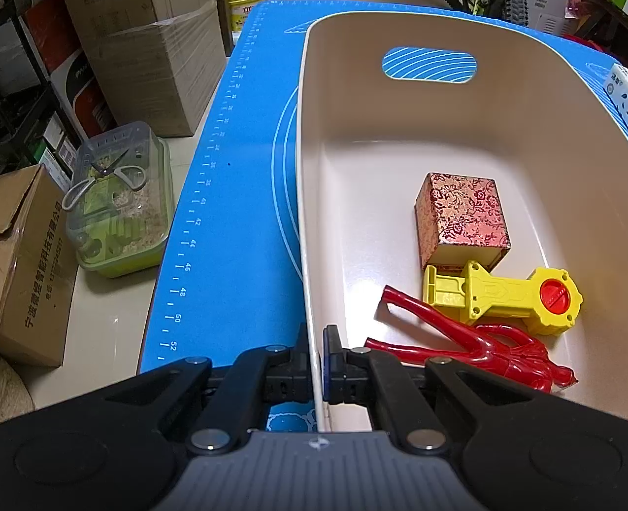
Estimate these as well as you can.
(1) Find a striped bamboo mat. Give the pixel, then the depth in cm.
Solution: no striped bamboo mat visible
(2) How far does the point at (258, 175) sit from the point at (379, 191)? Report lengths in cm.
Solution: 9.9 cm
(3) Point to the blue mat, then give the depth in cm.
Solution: (241, 129), 32.4 cm
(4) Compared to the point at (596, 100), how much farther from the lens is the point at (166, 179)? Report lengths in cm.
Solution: 59.6 cm
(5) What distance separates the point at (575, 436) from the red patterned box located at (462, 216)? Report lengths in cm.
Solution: 19.2 cm
